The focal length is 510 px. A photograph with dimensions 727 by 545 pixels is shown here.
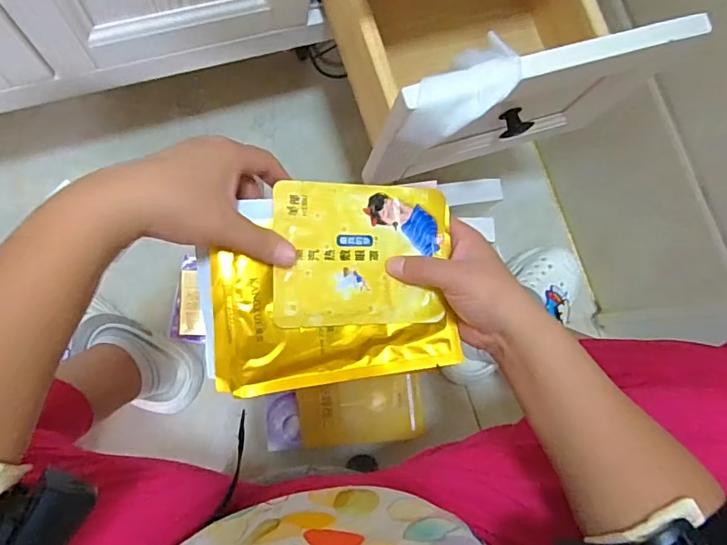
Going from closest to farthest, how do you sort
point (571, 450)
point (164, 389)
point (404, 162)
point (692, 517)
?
point (692, 517)
point (571, 450)
point (404, 162)
point (164, 389)

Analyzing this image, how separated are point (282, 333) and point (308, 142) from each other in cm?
54.9

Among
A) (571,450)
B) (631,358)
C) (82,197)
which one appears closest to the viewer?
(82,197)

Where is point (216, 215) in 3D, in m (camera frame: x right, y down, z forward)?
(-0.088, -0.034, 0.300)

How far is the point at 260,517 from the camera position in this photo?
0.348 m

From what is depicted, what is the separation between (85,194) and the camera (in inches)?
10.04

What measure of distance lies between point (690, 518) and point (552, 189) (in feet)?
2.154

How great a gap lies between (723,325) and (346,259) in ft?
1.812

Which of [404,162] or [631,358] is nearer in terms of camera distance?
[631,358]

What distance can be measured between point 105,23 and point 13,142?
0.374m

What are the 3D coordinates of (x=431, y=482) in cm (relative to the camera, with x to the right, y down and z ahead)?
(6.2, 19.5, 48.0)

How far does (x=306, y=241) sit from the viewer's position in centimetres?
34.5

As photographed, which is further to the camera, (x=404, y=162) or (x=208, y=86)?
(x=208, y=86)

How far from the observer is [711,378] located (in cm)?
46.2

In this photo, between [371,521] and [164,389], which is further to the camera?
[164,389]

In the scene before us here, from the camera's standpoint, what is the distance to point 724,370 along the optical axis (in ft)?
1.513

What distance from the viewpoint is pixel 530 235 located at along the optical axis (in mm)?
906

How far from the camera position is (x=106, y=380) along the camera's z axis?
0.586 metres

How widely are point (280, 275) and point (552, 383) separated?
0.197 m

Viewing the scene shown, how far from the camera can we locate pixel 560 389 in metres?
0.348

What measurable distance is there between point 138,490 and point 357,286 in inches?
9.65

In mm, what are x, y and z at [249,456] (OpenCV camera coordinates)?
(-159, 255, 706)

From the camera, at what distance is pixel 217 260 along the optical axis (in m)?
0.341
